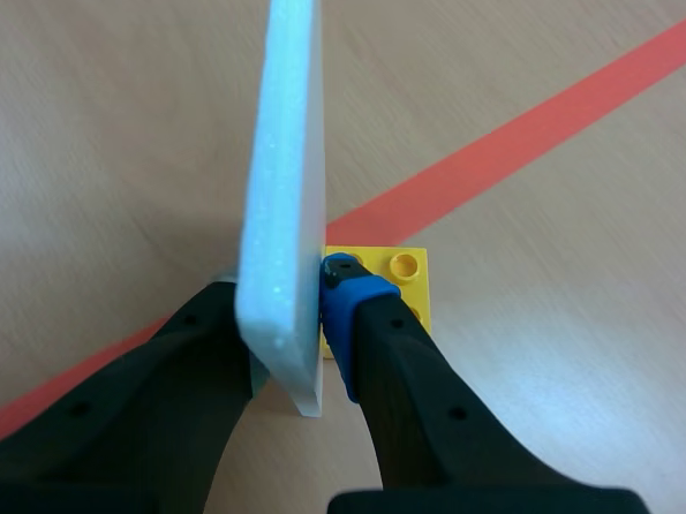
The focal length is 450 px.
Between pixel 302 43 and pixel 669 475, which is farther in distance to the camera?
pixel 669 475

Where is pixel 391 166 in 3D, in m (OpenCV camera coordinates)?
(0.020, -0.037, 0.186)

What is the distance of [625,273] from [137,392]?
0.18m

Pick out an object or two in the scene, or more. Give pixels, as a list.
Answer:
- yellow brick [407,288]

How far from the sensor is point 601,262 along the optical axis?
0.591 ft

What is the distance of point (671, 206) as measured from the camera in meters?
0.20

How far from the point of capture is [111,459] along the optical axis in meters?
0.06

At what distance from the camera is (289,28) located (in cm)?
8.1

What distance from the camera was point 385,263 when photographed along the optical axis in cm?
14.0

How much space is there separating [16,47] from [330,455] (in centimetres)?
20.4

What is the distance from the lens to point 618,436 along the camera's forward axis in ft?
0.51

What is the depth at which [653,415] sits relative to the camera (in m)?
0.16

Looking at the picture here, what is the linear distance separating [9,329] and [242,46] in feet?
0.47

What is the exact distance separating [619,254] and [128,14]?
23.6 centimetres

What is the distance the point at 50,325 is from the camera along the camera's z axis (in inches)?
5.83

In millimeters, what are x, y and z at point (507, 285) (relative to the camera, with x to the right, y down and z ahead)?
(63, 11, 172)

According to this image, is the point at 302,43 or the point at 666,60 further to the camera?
the point at 666,60

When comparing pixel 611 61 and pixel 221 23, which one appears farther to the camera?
pixel 611 61
